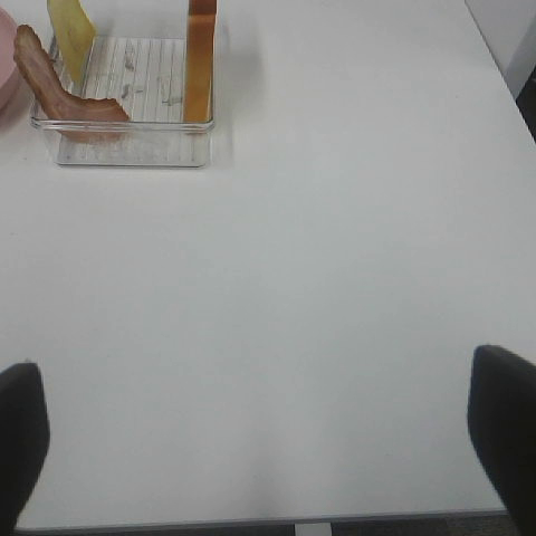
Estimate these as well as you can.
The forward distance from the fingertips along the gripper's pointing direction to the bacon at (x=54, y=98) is 0.34 m.
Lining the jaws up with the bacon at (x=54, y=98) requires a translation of 0.14 m to the left and 0.03 m up.
